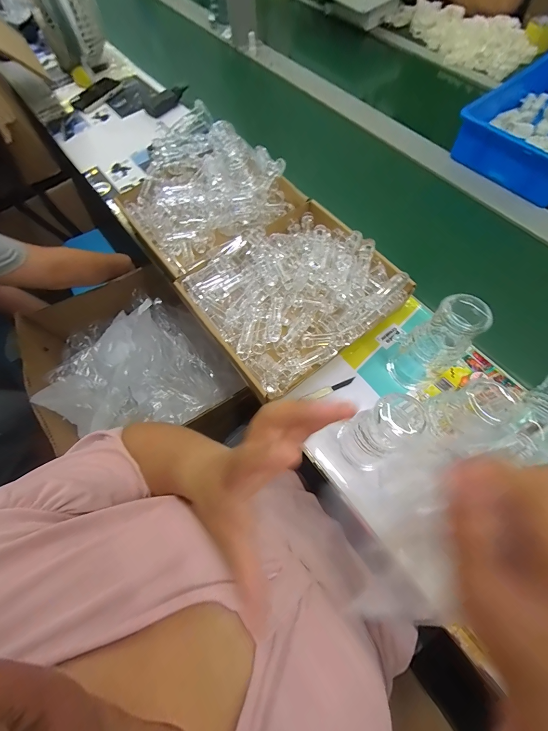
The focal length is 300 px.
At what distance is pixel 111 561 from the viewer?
221mm

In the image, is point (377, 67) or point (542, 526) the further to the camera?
point (377, 67)

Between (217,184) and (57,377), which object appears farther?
(57,377)

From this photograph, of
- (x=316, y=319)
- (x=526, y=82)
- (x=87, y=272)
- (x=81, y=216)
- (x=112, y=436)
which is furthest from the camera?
(x=81, y=216)

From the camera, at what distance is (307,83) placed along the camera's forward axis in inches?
40.26

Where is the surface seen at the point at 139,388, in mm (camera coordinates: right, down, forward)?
(-307, 53, 688)

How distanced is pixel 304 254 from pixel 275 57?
884mm

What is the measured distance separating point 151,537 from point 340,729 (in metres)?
0.185

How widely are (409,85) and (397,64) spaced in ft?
0.269

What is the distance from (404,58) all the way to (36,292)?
144.5cm

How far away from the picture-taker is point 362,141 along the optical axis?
1.254 m

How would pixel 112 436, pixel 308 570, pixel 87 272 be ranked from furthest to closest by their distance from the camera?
pixel 87 272, pixel 112 436, pixel 308 570

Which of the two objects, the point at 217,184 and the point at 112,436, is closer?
the point at 112,436

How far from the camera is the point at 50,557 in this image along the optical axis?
0.678 ft

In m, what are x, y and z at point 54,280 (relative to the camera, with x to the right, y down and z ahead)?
(-0.452, -0.176, 0.621)

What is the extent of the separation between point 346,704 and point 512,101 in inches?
46.69

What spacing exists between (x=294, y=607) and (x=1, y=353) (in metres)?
1.023

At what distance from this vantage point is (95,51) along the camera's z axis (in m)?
0.918

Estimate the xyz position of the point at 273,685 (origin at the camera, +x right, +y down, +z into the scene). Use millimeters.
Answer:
(0, 215, 203)

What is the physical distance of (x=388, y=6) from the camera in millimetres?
983

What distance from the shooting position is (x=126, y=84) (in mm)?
910

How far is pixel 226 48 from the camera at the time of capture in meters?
1.027

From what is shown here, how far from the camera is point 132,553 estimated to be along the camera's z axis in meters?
0.233
